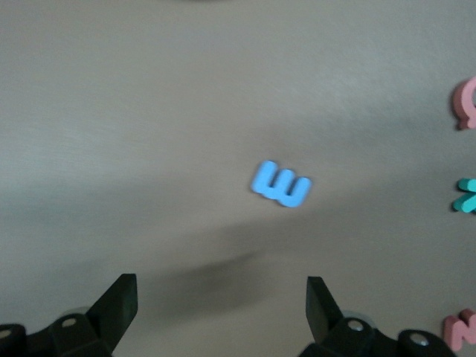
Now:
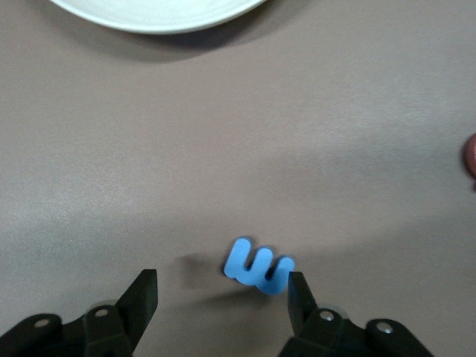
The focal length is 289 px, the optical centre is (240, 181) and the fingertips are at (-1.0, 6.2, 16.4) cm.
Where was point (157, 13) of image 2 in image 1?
out of view
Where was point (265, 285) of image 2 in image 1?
[287, 199]
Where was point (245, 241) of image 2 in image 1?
[270, 162]
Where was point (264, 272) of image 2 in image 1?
[285, 189]
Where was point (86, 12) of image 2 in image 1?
out of view
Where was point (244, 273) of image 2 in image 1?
[267, 189]
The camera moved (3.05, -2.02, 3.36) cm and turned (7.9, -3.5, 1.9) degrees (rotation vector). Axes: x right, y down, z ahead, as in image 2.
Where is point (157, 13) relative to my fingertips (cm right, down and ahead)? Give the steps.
In image 1: out of view, so can't triangulate
Depth ≈ 16.6 cm
Right of the camera ≈ -4.8 cm
Down from the camera ≈ -9.8 cm
From the fingertips = (right, down, depth) − fingertips = (-4.8, -9.8, 16.6) − (-1.0, 6.2, 16.4) = (-3.8, -16.0, 0.2) cm
Between the fingers? no
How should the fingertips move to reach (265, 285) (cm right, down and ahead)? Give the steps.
In image 1: (287, 199)
Lens distortion: small
Corrected for the turn = (287, 199) rotated by (-7.9, 3.5, -1.9) degrees = (308, 238)
Shift in y = 238 − 285 = -47 px
Pixels from centre = 238 − 181 = 57 px
Depth = (focal length × move down − pixels from centre × move ahead) / shift = (289 × (-2.02) − 57 × 3.36) / (-47) = (-583.78 − 191.52) / (-47) = -775.3 / (-47) = 16.5 cm
Right of the camera = (x − centre x) × depth / focal length = (265 − 240) × 16.5 / 289 = 1.4 cm
Down from the camera = (y − centre y) × depth / focal length = (285 − 181) × 16.5 / 289 = 5.9 cm
From the fingertips = (right, down, depth) − fingertips = (1.4, 5.9, 16.5) − (-1.0, 6.2, 16.4) = (2.4, -0.3, 0.1) cm
Between the fingers? maybe
